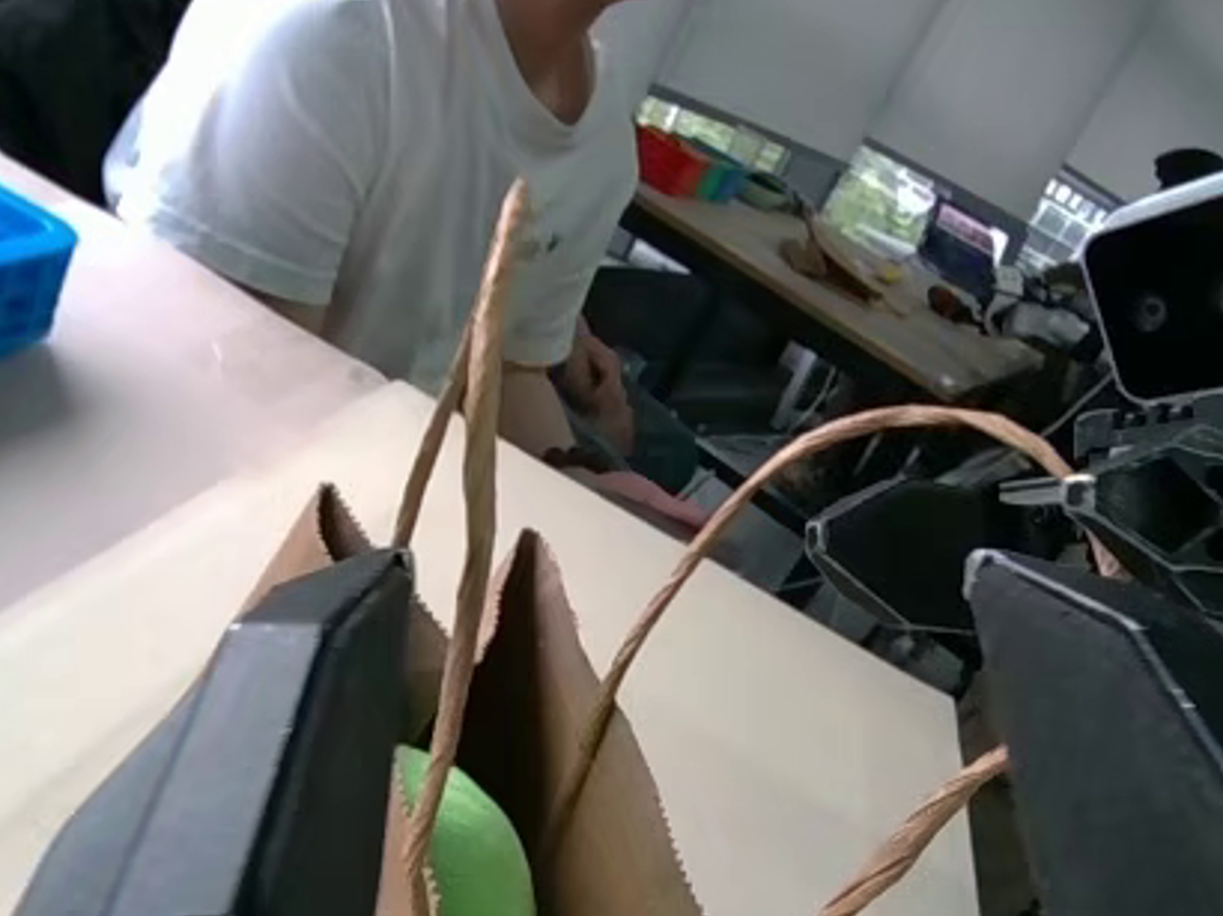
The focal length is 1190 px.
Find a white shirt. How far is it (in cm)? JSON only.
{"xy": [338, 126], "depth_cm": 77.2}
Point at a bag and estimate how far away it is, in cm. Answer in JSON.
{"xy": [40, 37], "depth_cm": 86.5}
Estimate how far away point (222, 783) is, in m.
0.066
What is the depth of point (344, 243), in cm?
81.9
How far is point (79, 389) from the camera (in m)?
0.541
